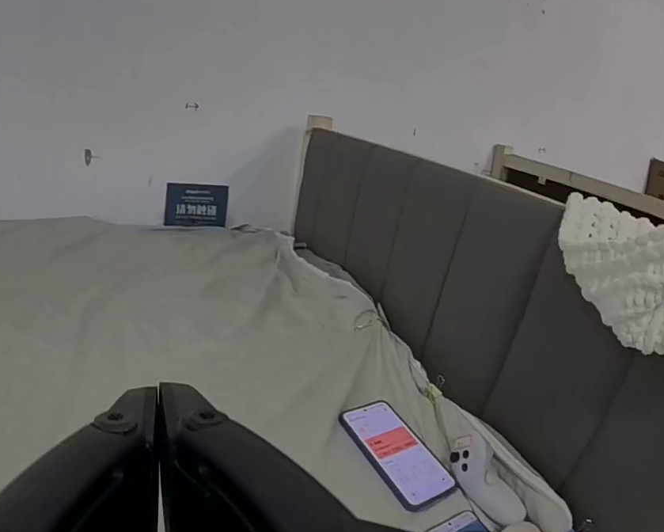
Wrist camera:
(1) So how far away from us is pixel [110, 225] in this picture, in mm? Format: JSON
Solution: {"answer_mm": 1048}
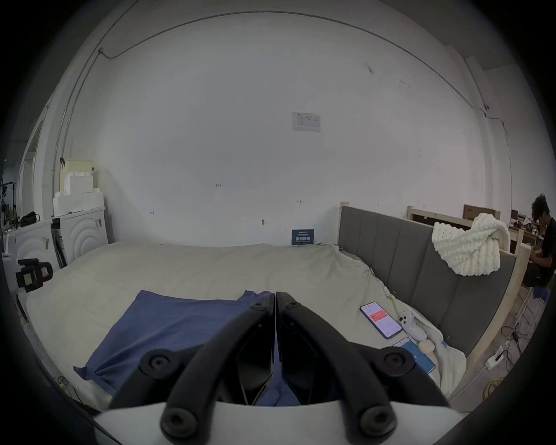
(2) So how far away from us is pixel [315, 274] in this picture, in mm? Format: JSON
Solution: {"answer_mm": 754}
